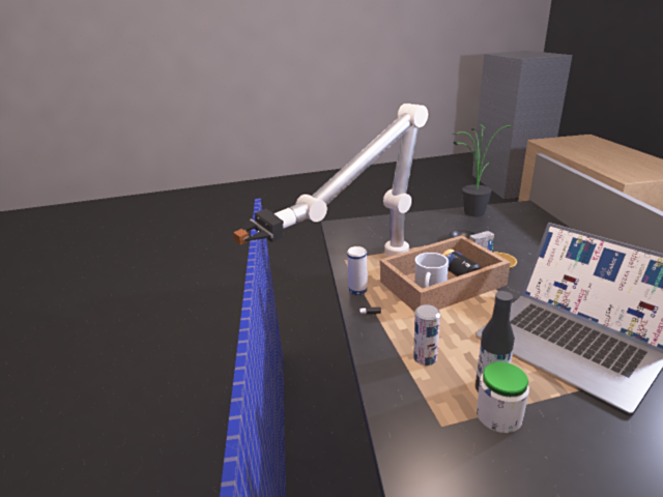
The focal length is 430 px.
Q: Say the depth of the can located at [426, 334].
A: 0.92 m
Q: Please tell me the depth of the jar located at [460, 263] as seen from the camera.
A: 1.23 m
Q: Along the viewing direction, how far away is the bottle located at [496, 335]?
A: 0.81 m
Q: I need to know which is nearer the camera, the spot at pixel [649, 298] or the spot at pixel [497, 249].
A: The spot at pixel [649, 298]
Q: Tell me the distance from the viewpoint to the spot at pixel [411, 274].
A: 1.31 m
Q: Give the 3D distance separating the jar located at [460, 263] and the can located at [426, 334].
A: 0.38 m
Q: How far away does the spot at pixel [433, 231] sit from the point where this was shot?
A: 1.57 m
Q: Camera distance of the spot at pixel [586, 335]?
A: 1.01 m
